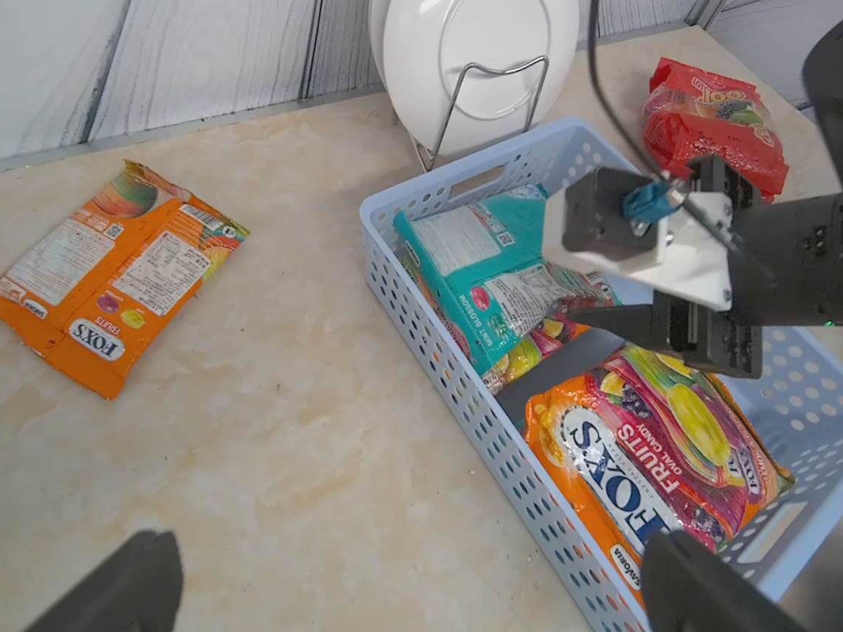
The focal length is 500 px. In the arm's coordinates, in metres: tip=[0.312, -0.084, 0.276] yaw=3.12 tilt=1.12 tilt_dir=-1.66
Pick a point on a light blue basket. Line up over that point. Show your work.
Light blue basket: pixel (429, 326)
Spot straight below the gripper: (337, 621)
Error right in the image: about 0.052 m
Error up in the image: about 0.159 m
Image right, in the arm's axes = (cos(yaw), sin(yaw)) = (cos(3.12), sin(3.12)) = (-1.000, 0.022)
Image up, in the arm's axes = (-sin(yaw), cos(yaw)) = (-0.022, -1.000)
Move = error right * image right + error up * image up = 0.052 * (-1.000, 0.022) + 0.159 * (-0.022, -1.000) = (-0.055, -0.158) m
New position = tip + move = (0.312, -0.084) + (-0.055, -0.158) = (0.257, -0.242) m
Length of the move = sqrt((-0.055)^2 + (-0.158)^2) = 0.167 m
Lined up before moving (within 0.02 m)? 0.167 >= 0.02, so no
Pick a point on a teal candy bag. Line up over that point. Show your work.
Teal candy bag: pixel (475, 259)
Spot straight below the gripper: (337, 621)
Error right in the image: about 0.087 m
Error up in the image: about 0.213 m
Image right, in the arm's axes = (cos(yaw), sin(yaw)) = (cos(3.12), sin(3.12)) = (-1.000, 0.022)
Image up, in the arm's axes = (-sin(yaw), cos(yaw)) = (-0.022, -1.000)
Move = error right * image right + error up * image up = 0.087 * (-1.000, 0.022) + 0.213 * (-0.022, -1.000) = (-0.092, -0.211) m
New position = tip + move = (0.312, -0.084) + (-0.092, -0.211) = (0.220, -0.295) m
Length of the move = sqrt((-0.092)^2 + (-0.211)^2) = 0.230 m
Lined up before moving (within 0.02 m)? 0.230 >= 0.02, so no
